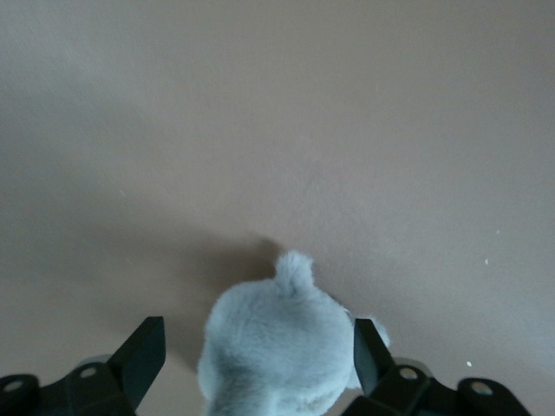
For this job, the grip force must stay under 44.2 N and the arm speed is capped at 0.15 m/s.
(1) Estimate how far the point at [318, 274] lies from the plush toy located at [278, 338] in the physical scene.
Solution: 0.071 metres.
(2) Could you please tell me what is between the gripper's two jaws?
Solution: A pale, fuzzy plush toy is between the gripper's two jaws.
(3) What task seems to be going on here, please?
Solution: The gripper seems to be picking up or putting down a soft plush toy.
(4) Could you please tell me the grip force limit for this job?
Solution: The grip force must stay under 44.2 N.
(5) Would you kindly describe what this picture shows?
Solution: A pale blue-grey plush toy sits on a plain grey surface, with a black gripper jaw on either side of it and a soft shadow to its left.
